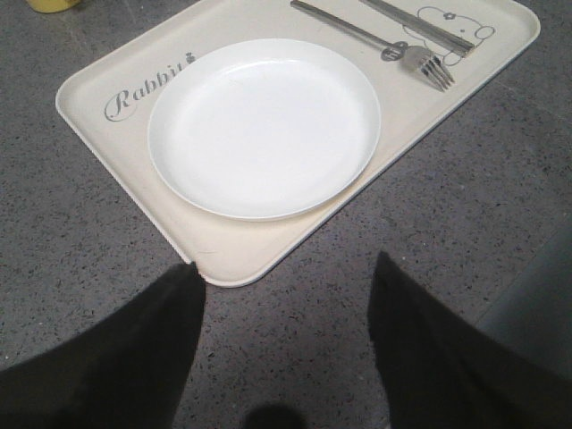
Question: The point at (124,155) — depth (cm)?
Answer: 36.4 centimetres

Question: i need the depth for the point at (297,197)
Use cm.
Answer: 32.4 centimetres

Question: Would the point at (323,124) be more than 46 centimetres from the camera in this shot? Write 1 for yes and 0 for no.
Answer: 0

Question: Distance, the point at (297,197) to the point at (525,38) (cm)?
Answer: 25.8 centimetres

